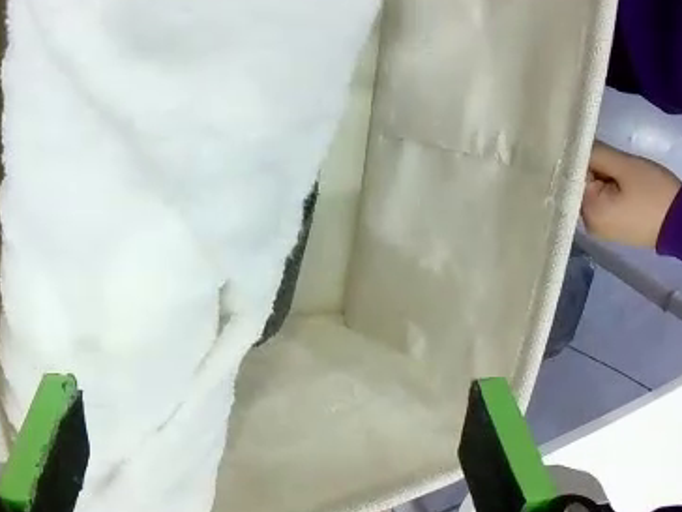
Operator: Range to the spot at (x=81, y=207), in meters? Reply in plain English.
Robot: From where the picture was taken, the spot at (x=81, y=207) is about 0.143m away.
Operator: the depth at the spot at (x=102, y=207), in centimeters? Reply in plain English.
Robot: The spot at (x=102, y=207) is at a depth of 14.4cm.
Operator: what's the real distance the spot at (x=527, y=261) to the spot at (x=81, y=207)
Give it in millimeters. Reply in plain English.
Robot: The distance of the spot at (x=527, y=261) from the spot at (x=81, y=207) is about 191mm.
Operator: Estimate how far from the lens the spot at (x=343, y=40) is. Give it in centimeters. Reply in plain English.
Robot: Along the camera's viewing axis, the spot at (x=343, y=40) is 14.3cm out.
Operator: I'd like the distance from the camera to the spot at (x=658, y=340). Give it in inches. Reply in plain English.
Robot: The spot at (x=658, y=340) appears at a camera distance of 83.4in.
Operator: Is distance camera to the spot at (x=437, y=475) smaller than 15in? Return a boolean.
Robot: True
